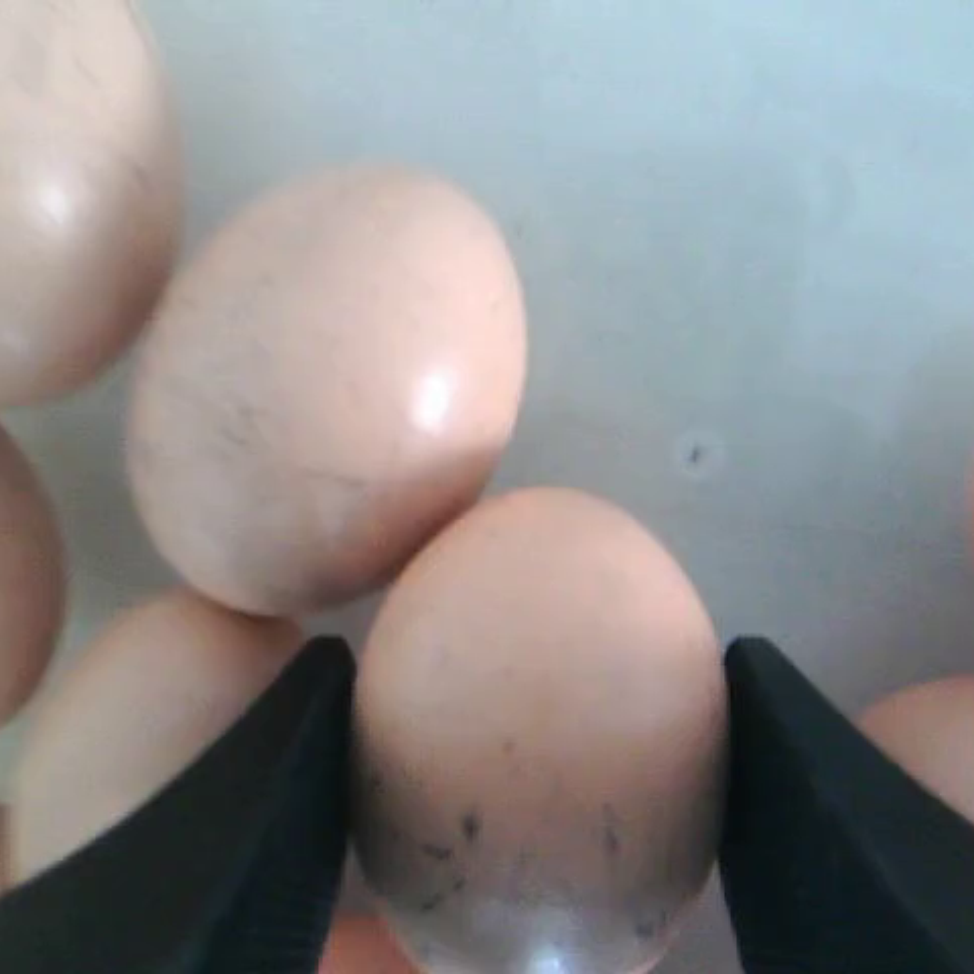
Q1. need width of the brown egg at (331, 370)
A1. 5.1 cm

Q2. Depth of the brown egg at (331, 370) from the viewer?
A2. 10.2 cm

